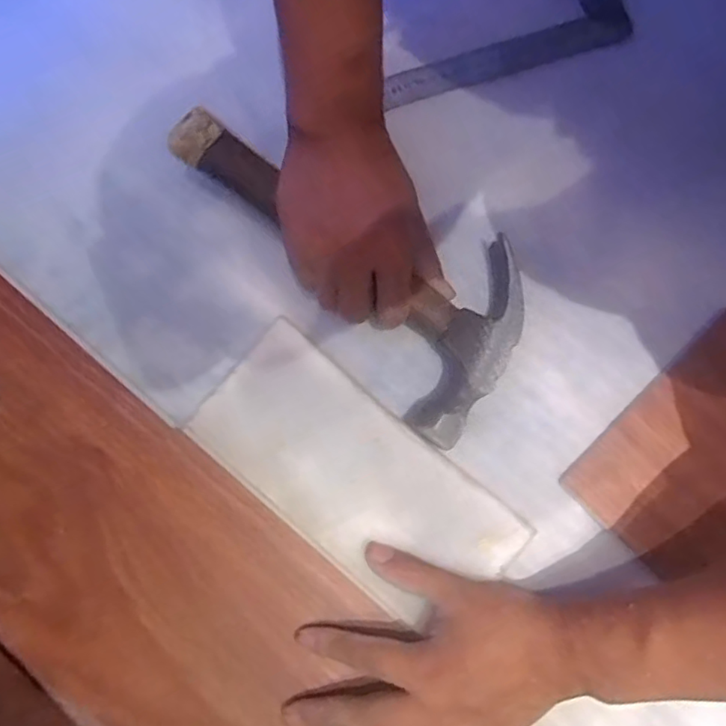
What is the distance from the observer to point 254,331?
43.8cm

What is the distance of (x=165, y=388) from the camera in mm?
430

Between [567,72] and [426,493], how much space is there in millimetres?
355

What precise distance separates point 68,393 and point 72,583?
0.130m

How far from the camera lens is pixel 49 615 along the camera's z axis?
1.261 ft

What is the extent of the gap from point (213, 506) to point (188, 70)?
34.8 centimetres

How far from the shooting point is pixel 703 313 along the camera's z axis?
1.426 ft

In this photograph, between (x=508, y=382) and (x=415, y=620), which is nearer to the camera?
(x=415, y=620)

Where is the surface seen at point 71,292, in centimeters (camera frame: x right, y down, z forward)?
(-22.1, -5.4, 44.7)

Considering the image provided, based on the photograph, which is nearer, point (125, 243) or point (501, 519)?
point (501, 519)

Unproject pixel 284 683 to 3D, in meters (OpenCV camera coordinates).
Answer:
(-0.051, 0.209, 0.384)

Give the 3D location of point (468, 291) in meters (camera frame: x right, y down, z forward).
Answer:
(0.081, -0.054, 0.448)

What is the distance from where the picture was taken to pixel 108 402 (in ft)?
1.397

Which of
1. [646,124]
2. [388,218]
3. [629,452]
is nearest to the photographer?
[388,218]

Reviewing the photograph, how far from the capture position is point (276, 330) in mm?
423

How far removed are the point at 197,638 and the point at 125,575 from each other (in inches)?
2.50

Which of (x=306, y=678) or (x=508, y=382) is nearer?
(x=306, y=678)

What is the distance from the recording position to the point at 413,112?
0.474 metres

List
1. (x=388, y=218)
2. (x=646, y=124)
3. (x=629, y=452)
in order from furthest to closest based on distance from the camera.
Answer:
(x=646, y=124), (x=629, y=452), (x=388, y=218)

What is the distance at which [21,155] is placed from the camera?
0.463m

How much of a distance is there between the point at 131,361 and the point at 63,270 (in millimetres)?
92

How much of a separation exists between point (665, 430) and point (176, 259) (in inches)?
15.01

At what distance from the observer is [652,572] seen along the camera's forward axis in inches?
15.63
